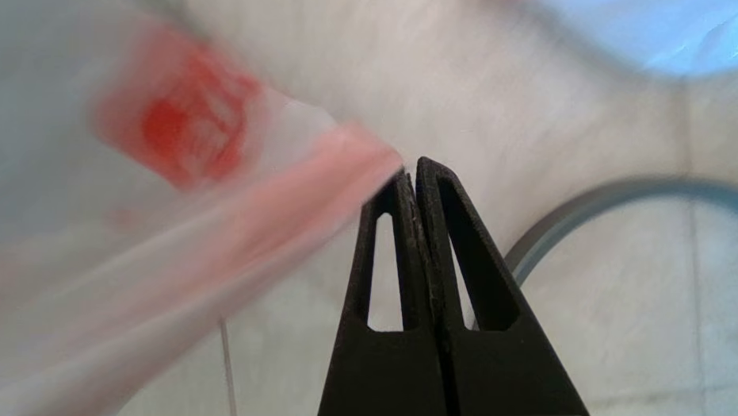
Between the spot at pixel <212, 404> and the spot at pixel <640, 44>, which is further from where the shot was taken?
Answer: spot at pixel <212, 404>
Find the depth of the spot at pixel <520, 56>. In centimeters, please. Just the number.
Answer: 30.3
Tell me how far into the scene the spot at pixel <323, 275> sits, measured from the camera. In centimeters, please. Just the number.
Answer: 31.5
Which one is less deep in the scene, the spot at pixel <651, 362> or the spot at pixel <663, 68>?
Answer: spot at pixel <663, 68>
How far from the camera would you say the spot at pixel <266, 2> is? In centimeters, please. Just the number.
Answer: 29.1
Checking: how far is the spot at pixel <212, 404> from the spot at pixel <323, 275>? In centimeters, please. Just the number.
Answer: 10.5
